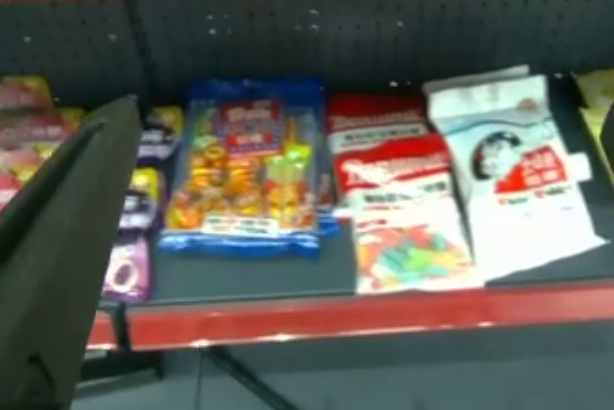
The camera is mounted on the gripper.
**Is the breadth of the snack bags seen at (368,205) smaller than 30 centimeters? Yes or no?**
Yes.

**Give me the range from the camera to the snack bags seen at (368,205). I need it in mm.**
621 millimeters.

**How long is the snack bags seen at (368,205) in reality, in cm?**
16.5 centimeters.

